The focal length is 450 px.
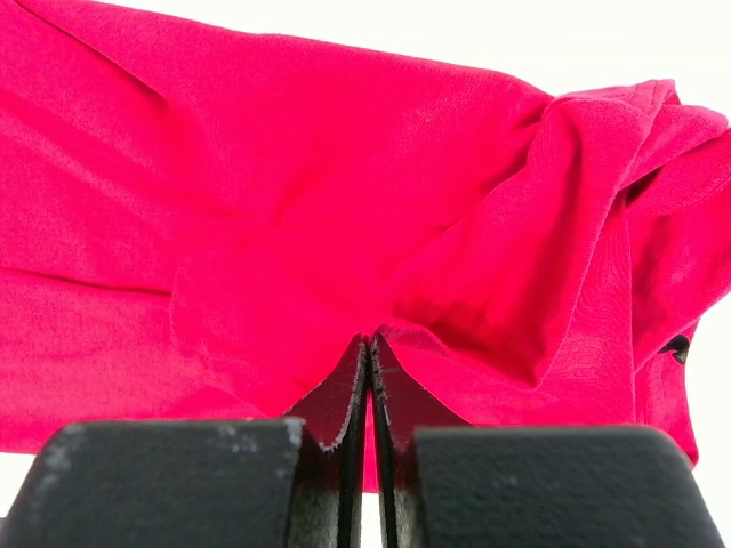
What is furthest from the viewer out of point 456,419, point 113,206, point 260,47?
point 113,206

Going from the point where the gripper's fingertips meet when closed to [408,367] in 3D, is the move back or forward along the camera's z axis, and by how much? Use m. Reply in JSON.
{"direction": "forward", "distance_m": 0.055}

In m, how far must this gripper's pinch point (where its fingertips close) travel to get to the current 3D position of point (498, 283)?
0.060

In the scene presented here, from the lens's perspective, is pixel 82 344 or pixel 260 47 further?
pixel 82 344

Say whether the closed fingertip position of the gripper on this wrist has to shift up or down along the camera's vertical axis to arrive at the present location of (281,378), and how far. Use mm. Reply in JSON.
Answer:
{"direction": "down", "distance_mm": 27}

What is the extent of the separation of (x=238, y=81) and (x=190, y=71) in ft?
0.054

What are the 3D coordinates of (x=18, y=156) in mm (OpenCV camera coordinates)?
(-144, -50, 180)

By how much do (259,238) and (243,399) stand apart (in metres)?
0.083

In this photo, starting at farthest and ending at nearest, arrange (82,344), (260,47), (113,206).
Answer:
(82,344)
(113,206)
(260,47)

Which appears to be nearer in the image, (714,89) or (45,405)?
(714,89)

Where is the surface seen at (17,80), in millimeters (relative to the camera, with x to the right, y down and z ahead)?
(-132, -74, 164)

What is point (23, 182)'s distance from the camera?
7.26 inches

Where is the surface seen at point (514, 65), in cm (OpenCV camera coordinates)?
(5.2, -8.0, 16.5)

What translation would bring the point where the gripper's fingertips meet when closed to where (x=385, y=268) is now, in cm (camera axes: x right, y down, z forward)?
(0.6, -2.3, 3.5)

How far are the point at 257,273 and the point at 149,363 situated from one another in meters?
0.083

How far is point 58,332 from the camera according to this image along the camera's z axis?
0.213m

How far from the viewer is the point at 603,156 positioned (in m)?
0.138

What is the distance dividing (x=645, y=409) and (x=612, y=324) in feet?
0.233

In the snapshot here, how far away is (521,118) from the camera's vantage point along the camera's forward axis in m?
0.160

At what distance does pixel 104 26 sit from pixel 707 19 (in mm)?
209

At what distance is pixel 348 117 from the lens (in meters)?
0.164

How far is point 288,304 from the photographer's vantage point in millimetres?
194

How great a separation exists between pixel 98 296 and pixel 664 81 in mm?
241

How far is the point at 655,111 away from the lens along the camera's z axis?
0.476 ft

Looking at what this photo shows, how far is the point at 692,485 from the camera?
0.032 m

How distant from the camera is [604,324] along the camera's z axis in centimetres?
19.2
